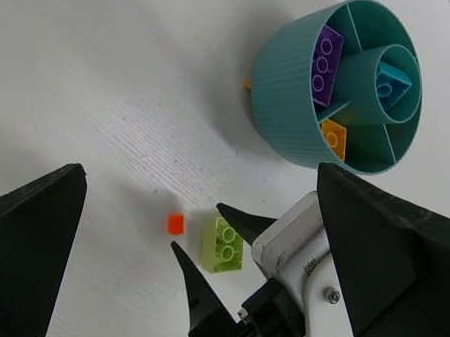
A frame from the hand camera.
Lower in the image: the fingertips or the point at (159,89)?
The fingertips.

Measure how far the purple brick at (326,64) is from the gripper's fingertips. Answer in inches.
8.1 in.

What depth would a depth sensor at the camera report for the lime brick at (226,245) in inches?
13.3 in.

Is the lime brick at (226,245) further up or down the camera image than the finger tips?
Down.

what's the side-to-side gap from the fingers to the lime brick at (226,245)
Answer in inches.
0.7 in to the right.

